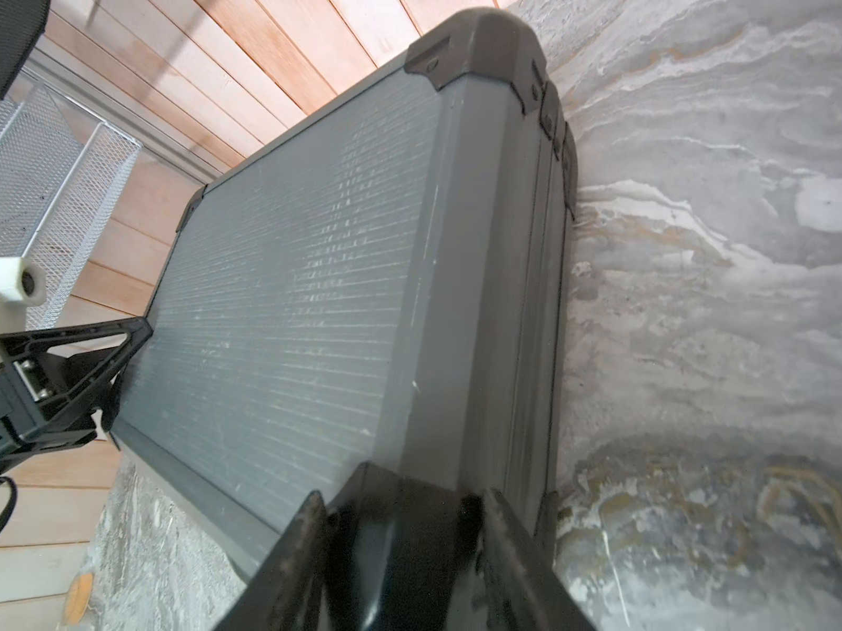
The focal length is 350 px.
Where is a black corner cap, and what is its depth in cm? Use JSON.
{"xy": [481, 42], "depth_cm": 12.9}
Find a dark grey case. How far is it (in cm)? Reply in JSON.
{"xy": [358, 303], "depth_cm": 12.6}
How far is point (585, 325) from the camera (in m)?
0.170
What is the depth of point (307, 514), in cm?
8.3
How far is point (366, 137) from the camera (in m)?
0.161
